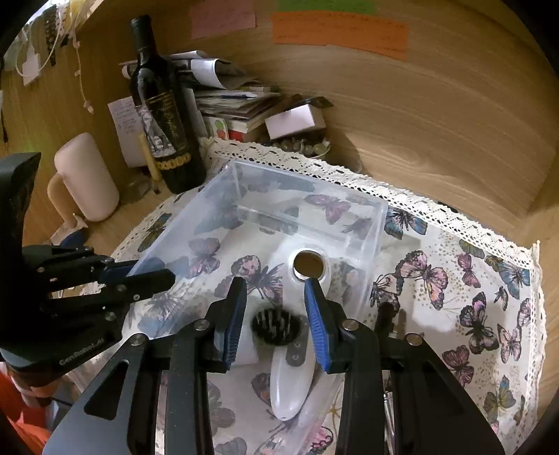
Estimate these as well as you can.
| true distance the spot at column 336, row 97 to the spot at column 219, row 267 | 30 cm |
| the spot at column 144, row 104 / the spot at column 117, row 177 distance | 20 cm |
| camera depth of the spot at column 117, row 333 | 9 cm |
| the spot at column 144, row 104 depth from viewpoint | 21 cm |
| measured depth of the spot at column 325, row 75 | 26 cm |
| the spot at column 337, row 242 camera range | 23 cm |
